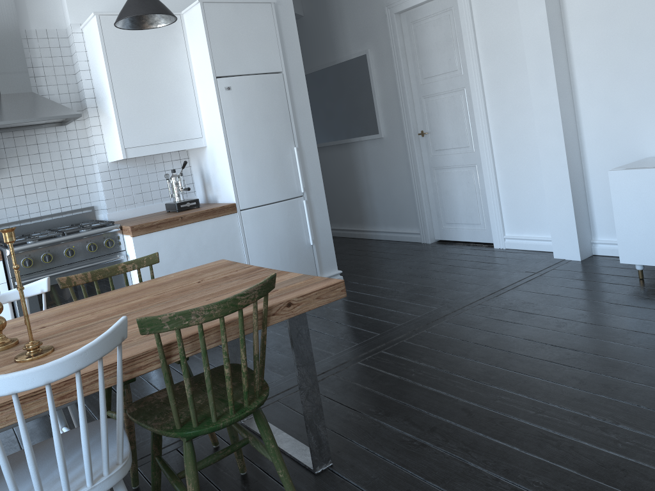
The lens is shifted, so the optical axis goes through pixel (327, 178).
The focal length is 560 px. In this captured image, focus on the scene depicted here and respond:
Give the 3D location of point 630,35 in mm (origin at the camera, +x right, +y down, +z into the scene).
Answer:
(2098, -990, 3901)

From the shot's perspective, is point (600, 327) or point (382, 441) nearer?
point (382, 441)

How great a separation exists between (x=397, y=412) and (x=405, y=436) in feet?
0.67

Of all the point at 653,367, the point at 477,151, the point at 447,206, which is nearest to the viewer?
the point at 653,367

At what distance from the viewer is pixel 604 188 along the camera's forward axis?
4.24 m

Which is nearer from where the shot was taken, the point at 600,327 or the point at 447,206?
the point at 600,327

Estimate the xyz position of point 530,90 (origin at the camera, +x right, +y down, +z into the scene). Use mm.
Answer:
(1573, -681, 4363)

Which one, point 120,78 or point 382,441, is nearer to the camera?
point 382,441

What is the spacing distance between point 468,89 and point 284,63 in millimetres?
1749

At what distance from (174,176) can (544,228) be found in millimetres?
3044

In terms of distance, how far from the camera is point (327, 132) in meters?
6.86

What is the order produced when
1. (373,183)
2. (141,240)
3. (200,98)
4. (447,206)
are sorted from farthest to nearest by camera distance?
(373,183) → (447,206) → (200,98) → (141,240)

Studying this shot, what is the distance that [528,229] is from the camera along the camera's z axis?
15.9 feet

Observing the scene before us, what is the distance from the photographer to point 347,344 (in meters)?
3.37

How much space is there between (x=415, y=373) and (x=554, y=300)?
1.22 metres

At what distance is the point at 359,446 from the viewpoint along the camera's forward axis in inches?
88.6

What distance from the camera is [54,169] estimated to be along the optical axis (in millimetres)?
4220

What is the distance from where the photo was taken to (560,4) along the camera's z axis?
168 inches

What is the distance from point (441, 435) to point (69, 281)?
1709mm

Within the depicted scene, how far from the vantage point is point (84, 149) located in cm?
435

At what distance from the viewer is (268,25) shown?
14.4ft

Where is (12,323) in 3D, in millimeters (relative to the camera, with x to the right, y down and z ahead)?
(-1253, 576, 2241)

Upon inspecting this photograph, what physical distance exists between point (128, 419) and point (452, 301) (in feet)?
7.51
